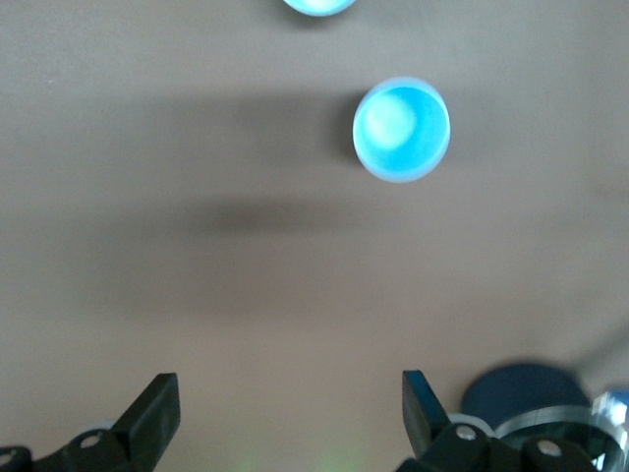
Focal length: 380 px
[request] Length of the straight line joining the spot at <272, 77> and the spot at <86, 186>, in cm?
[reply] 24.4 centimetres
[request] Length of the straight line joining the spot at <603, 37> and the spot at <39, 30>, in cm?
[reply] 52.9 centimetres
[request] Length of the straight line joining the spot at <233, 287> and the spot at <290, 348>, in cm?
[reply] 11.0 centimetres
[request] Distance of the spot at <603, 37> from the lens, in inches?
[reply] 13.3 inches
